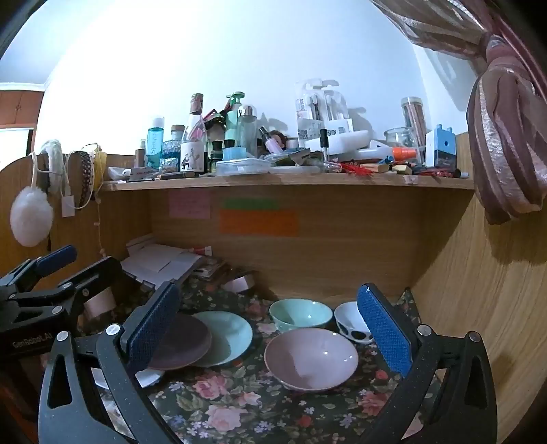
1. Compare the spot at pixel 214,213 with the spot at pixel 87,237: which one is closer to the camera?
The spot at pixel 87,237
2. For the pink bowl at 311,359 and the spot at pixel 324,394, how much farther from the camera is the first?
8.3 centimeters
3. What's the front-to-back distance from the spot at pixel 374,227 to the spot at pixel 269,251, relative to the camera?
8.0 centimeters
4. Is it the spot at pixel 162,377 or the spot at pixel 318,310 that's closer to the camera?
The spot at pixel 162,377
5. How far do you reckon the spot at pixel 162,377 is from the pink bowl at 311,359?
27.8 centimeters
